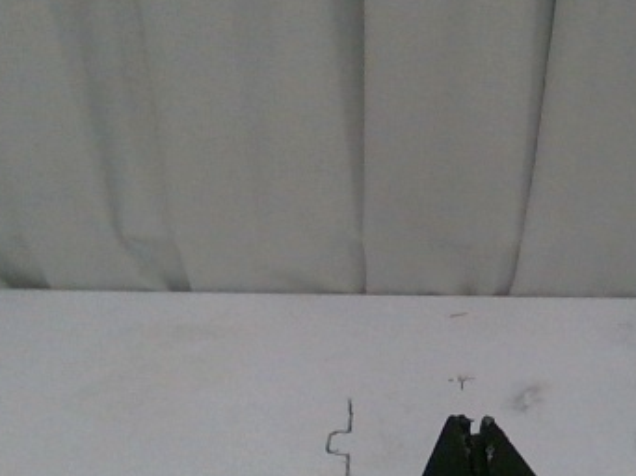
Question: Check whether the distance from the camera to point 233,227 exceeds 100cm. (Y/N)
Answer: N

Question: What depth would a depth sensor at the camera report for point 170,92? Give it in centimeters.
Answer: 50.1cm

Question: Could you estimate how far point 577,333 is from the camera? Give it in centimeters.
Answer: 55.0cm

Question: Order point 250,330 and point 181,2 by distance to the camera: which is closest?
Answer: point 181,2

